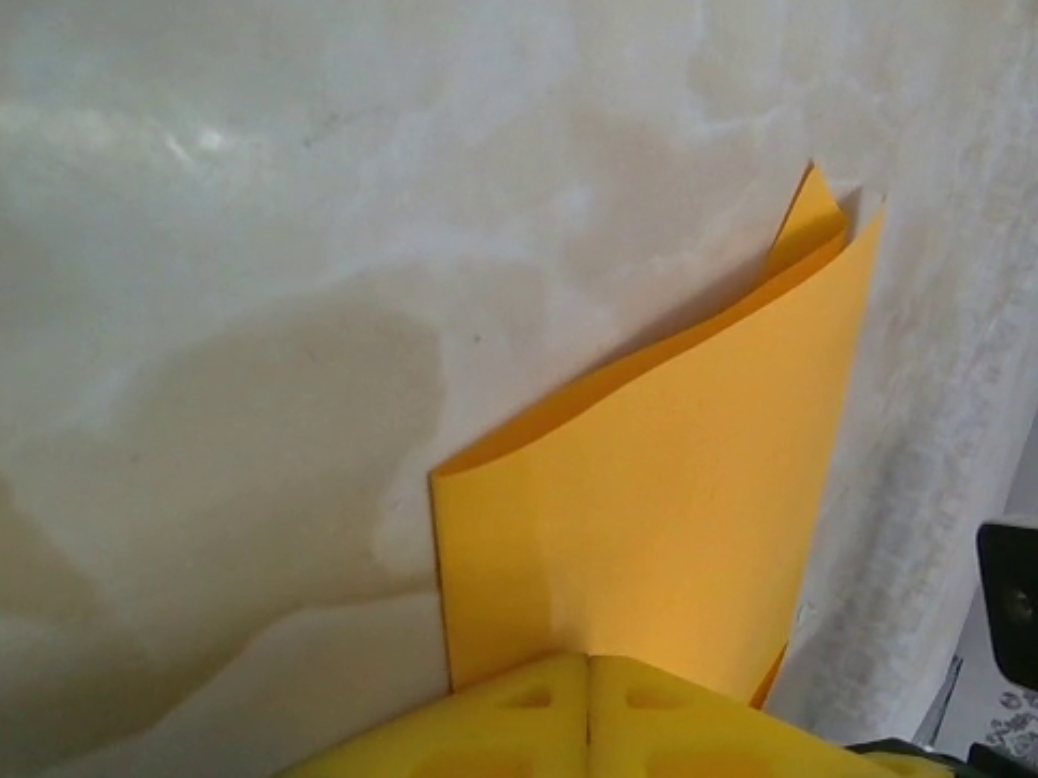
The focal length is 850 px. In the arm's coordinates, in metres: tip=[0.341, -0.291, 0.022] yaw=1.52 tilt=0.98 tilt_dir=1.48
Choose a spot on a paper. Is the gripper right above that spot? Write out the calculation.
Paper: at (635, 516)
Going straight down, the gripper lands at: (544, 674)
Gap right in the image ≈ 0.013 m
Gap up in the image ≈ 0.016 m
Image right, in the arm's axes = (cos(yaw), sin(yaw)) = (cos(1.52), sin(1.52)) = (0.051, 0.999)
Image up, in the arm's axes = (-sin(yaw), cos(yaw)) = (-0.999, 0.051)
Move = gap right × image right + gap up × image up = 0.013 × (0.051, 0.999) + 0.016 × (-0.999, 0.051) = (-0.015, 0.014) m
Goal = tip + move = (0.341, -0.291) + (-0.015, 0.014) = (0.326, -0.277) m
Distance to move = √((-0.015)² + 0.014²) = 0.021 m
Lined up (within 0.02 m)? 0.021 ≥ 0.02, so no
